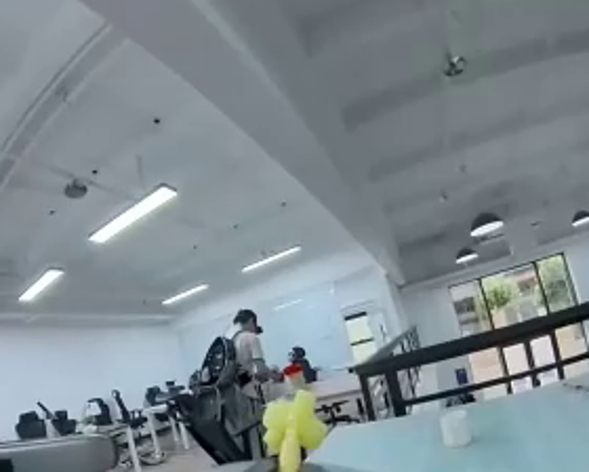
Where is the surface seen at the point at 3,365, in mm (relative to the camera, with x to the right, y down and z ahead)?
(-4793, 1819, 3764)

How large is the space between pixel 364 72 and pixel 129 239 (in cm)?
417.3

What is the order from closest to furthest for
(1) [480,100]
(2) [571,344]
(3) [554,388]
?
(3) [554,388], (1) [480,100], (2) [571,344]

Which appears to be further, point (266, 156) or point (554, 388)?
point (266, 156)

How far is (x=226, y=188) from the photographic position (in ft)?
15.324

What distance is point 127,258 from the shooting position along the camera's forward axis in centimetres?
543.6

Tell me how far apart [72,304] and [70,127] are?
3857mm

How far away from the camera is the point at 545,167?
554.2 centimetres

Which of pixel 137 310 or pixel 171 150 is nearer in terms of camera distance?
pixel 171 150

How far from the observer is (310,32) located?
8.667ft

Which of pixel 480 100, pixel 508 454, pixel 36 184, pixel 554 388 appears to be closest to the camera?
pixel 508 454

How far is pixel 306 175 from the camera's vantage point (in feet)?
6.714

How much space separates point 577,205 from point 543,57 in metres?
5.232

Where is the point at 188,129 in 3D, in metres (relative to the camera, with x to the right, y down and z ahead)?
(-1.134, -1.179, 3.400)

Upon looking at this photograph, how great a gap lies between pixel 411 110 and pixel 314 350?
4270 millimetres

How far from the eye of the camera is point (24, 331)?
4.318 meters

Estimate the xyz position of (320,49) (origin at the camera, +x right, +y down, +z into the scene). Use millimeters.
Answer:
(228, -1673, 2761)

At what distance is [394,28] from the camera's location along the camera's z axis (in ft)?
8.533

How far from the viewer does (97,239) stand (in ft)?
10.094

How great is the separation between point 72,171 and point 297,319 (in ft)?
14.526

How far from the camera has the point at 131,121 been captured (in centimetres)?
301.0

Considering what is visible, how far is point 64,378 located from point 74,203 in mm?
3324

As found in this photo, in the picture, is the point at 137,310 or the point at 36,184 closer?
the point at 36,184
